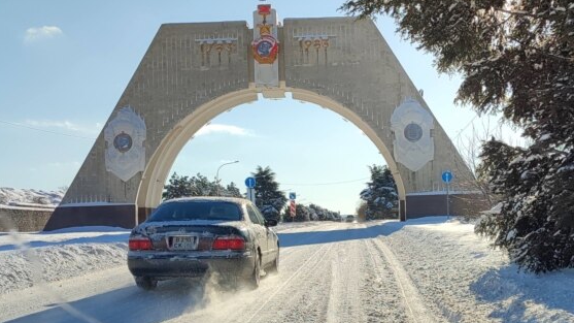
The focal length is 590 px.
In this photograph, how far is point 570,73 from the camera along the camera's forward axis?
20.4ft

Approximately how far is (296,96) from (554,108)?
35438mm

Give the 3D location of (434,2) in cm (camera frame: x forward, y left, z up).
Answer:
(724, -177, 191)

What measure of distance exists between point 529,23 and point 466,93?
115 cm

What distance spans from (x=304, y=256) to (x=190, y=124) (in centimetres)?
2752

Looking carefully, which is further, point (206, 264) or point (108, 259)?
point (108, 259)

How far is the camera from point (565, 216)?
6825mm

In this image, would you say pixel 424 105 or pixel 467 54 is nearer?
pixel 467 54

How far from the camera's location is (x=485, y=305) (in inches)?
289

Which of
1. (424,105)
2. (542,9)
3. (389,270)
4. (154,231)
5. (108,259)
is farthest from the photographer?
(424,105)

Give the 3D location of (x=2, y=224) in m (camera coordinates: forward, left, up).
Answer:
(34.49, 16.90, -3.73)

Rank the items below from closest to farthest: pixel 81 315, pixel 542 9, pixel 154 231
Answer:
pixel 542 9 → pixel 81 315 → pixel 154 231

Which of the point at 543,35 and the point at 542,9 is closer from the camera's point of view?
the point at 542,9

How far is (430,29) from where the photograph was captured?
7.58 meters

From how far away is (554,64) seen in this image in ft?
25.7

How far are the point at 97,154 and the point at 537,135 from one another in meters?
35.1

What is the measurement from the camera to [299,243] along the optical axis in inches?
952

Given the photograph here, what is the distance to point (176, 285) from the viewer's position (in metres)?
9.91

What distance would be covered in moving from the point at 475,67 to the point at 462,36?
0.43 metres

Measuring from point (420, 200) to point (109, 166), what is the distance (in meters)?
20.8

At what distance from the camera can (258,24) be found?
39.7 metres

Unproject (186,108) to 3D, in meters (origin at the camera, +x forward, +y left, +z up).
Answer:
(39.84, 6.84, 3.55)

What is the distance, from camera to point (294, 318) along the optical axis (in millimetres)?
7170
